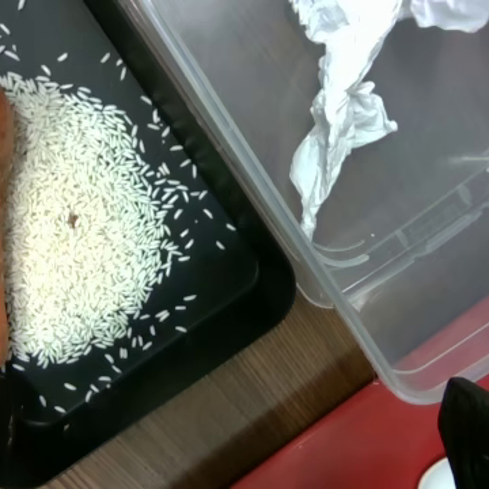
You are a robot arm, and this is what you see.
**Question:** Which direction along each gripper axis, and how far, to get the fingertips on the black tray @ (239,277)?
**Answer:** 0.6 cm to the right, 5.7 cm down, 15.1 cm forward

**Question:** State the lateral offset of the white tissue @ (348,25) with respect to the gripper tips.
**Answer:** 5.5 cm to the right

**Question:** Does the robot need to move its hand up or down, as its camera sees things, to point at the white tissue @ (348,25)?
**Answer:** Up

